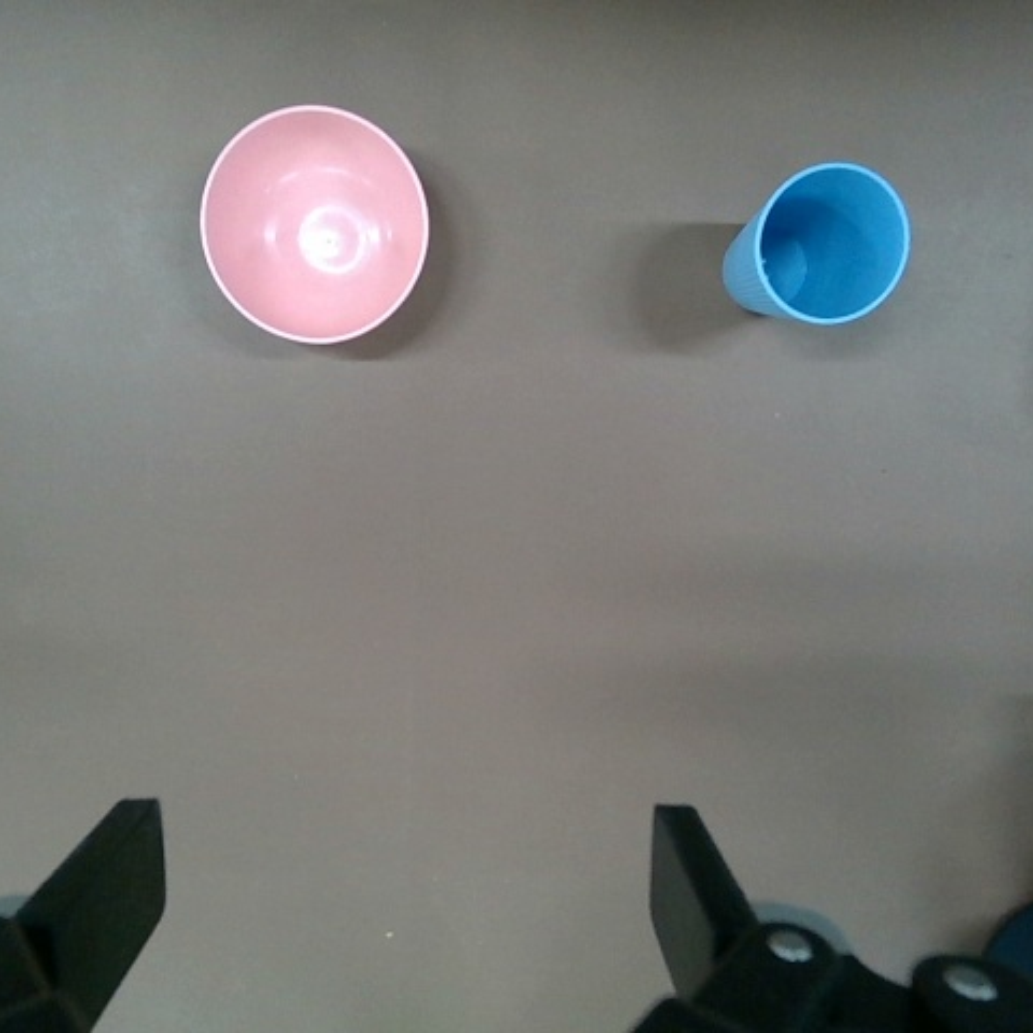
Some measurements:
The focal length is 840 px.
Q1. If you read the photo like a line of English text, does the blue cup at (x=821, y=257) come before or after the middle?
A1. after

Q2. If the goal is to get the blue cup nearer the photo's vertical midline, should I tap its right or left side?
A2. right

